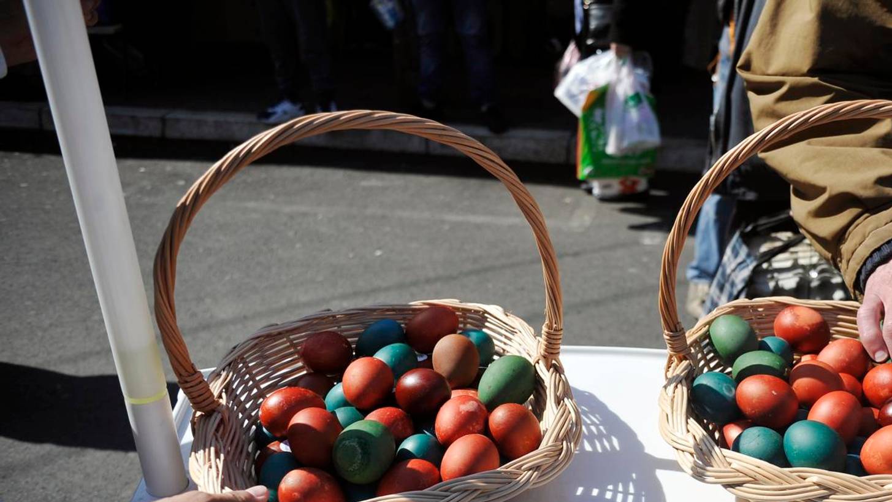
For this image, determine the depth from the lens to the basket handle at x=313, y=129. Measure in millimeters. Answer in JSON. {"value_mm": 960}
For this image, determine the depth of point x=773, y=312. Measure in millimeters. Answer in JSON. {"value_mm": 1214}
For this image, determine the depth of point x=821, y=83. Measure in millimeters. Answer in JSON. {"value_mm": 1204}
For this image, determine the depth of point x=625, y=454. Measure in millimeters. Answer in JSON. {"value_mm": 1077}
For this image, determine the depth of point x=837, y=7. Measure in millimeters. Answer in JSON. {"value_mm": 1191}
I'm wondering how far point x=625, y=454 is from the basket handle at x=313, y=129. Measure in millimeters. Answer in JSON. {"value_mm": 394}
